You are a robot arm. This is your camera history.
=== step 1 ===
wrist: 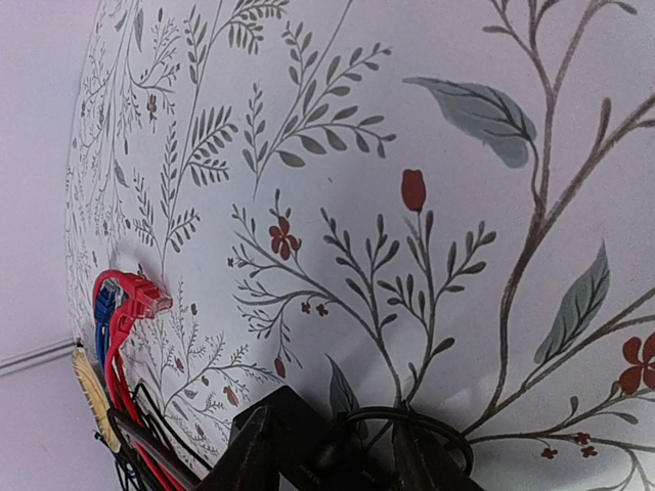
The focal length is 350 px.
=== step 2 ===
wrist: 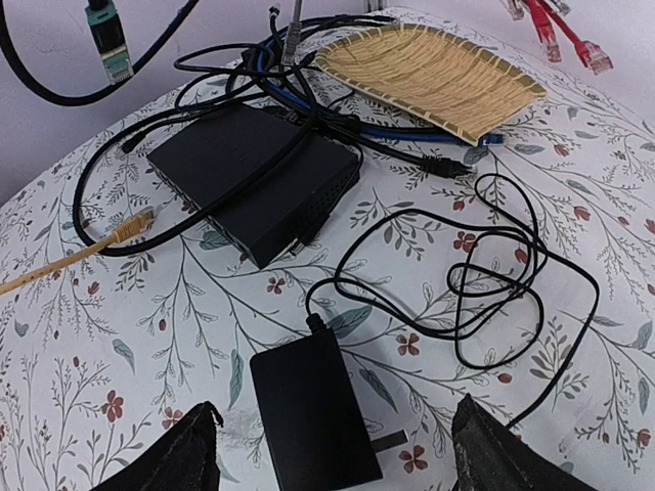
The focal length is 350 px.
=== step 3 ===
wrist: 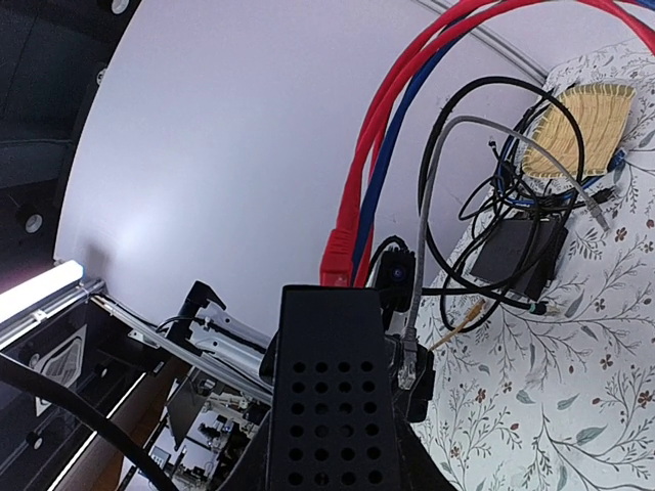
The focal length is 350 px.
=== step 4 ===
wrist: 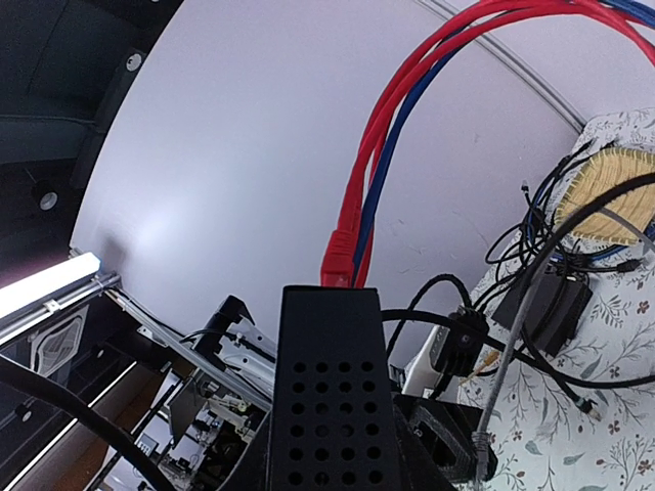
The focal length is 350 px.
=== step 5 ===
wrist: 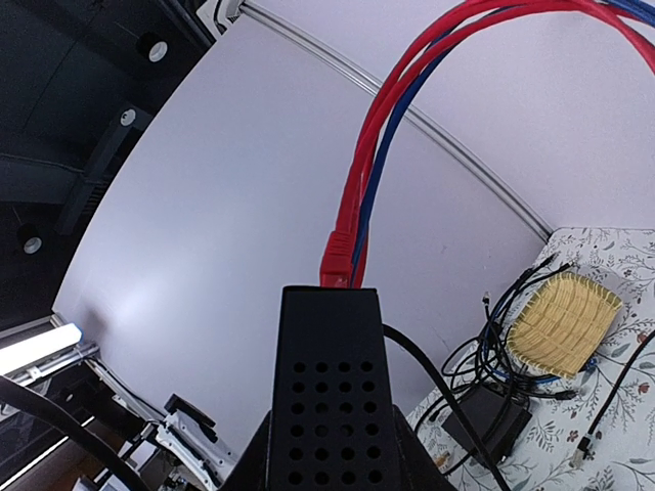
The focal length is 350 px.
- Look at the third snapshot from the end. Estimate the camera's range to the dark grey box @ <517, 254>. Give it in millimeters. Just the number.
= 418
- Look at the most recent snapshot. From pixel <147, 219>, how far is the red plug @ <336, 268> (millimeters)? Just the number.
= 805
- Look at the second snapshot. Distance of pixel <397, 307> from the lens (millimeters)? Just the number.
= 195
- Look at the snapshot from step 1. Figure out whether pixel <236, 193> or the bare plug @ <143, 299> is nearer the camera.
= pixel <236, 193>
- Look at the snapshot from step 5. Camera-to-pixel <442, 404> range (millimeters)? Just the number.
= 628
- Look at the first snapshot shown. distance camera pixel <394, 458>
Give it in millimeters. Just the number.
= 95
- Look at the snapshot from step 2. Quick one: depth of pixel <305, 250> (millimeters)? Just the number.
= 225
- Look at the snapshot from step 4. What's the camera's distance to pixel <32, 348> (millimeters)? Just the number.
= 2478
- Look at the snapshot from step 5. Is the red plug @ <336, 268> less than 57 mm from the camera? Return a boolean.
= False
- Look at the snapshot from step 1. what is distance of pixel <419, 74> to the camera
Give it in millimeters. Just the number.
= 72
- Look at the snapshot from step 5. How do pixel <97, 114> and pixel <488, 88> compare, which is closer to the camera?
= pixel <488, 88>
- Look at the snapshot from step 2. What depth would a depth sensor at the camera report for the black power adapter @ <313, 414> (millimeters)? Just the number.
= 137
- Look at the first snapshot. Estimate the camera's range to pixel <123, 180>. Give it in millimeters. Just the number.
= 198
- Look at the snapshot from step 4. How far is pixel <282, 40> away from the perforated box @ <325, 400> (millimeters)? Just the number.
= 760
